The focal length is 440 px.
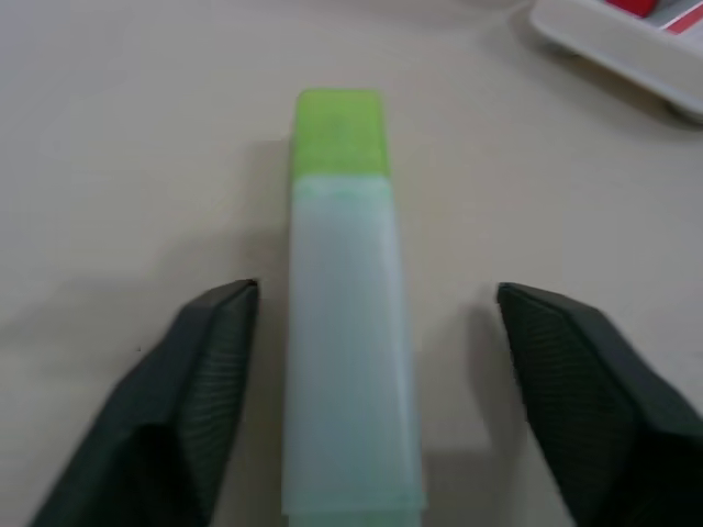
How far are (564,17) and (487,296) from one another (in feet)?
0.379

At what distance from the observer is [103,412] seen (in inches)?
2.36

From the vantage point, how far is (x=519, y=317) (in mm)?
90

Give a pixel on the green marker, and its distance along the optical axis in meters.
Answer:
(348, 331), 0.082 meters

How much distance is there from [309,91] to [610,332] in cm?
8.8

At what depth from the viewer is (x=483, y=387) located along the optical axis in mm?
95

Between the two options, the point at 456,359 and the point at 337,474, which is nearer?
the point at 337,474

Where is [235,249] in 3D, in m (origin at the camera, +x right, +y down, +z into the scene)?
(-0.030, -0.004, 0.111)

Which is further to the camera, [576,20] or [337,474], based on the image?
[576,20]

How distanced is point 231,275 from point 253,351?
2.1cm

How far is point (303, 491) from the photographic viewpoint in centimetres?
6.9

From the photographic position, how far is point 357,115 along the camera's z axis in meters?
0.108

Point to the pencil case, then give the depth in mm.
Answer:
[615, 49], 146 mm

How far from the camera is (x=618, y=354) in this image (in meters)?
0.066

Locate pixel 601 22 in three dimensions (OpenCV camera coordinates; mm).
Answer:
(86, -83, 146)

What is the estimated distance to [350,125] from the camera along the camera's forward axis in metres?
0.106

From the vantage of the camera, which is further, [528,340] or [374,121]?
[374,121]

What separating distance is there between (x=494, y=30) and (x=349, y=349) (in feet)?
0.505

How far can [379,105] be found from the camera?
0.365 feet
